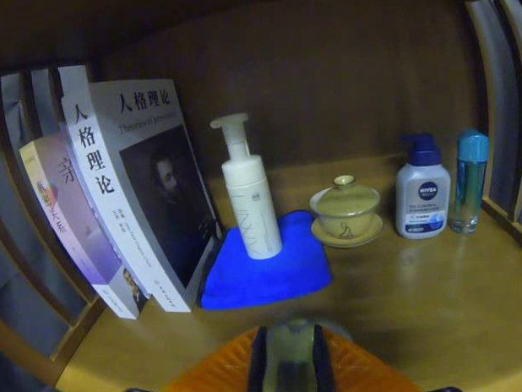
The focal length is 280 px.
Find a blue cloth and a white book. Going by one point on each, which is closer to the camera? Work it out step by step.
Blue cloth: pixel (247, 281), depth ≈ 26.5 cm
White book: pixel (135, 159), depth ≈ 20.5 cm
Compare the depths: 20.5 < 26.5
Answer: white book
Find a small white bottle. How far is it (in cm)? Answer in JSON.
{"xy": [424, 182], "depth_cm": 26.8}
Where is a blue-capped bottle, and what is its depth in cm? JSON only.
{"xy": [473, 144], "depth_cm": 23.5}
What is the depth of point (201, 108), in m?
0.316
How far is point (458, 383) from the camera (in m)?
0.144
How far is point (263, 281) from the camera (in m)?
0.264
